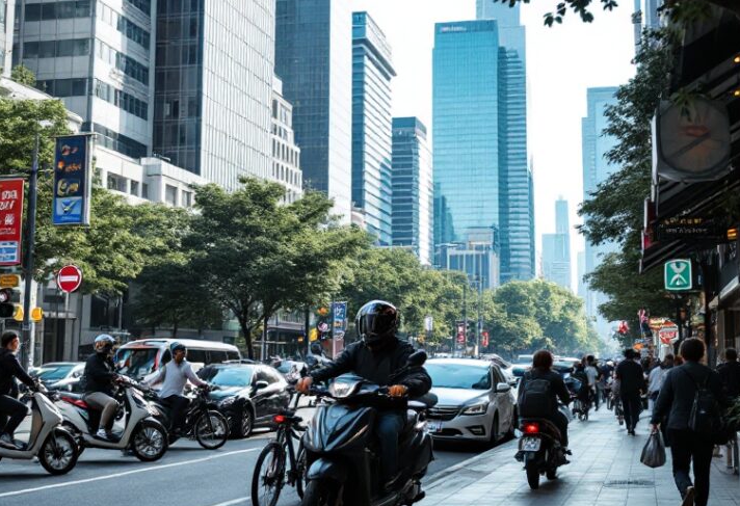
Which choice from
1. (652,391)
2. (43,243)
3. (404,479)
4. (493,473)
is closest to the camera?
(404,479)

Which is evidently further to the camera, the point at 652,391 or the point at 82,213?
the point at 82,213

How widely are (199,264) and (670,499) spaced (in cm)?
4336

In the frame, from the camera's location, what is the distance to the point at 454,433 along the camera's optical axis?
63.1 feet

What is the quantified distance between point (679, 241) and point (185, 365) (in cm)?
897

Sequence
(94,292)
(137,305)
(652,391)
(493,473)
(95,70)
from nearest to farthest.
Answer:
(493,473) → (652,391) → (94,292) → (137,305) → (95,70)

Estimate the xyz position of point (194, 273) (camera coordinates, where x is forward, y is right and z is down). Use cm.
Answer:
(5365, -859, 101)

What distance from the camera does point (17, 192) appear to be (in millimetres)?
28156

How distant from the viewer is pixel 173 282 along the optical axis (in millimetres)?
53642

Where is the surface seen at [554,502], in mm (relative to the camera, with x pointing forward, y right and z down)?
(11622, 1950, 2633)

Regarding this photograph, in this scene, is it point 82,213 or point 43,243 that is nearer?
point 82,213

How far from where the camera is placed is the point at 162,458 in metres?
16.9

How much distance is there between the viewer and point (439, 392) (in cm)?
1972

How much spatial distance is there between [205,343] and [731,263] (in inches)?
494

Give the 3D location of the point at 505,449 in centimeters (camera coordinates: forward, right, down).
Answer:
(1891, 234, 338)

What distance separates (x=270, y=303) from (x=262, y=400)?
33.1 metres

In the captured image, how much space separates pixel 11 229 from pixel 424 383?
21605 millimetres

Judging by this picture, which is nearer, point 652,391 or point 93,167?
point 652,391

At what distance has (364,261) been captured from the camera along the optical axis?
262ft

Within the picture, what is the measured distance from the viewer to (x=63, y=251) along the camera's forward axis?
118ft

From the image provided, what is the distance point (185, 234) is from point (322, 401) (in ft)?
155

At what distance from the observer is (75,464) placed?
15309mm

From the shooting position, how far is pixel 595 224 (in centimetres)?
3057
